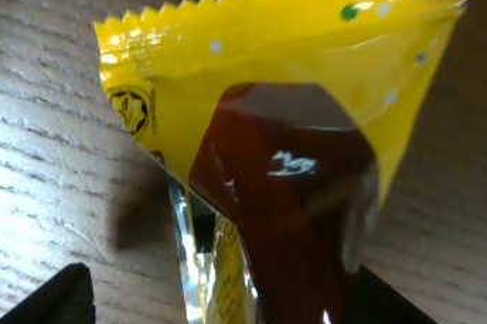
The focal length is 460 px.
Query: How big is the sideways gap from the hand to the yellow-and-red snack packet @ (x=295, y=146), and which way? In centimeters, please.
Result: 1.7 cm to the right
Query: up or down in the cam view to aim at the yellow-and-red snack packet @ (x=295, y=146)
Result: Up
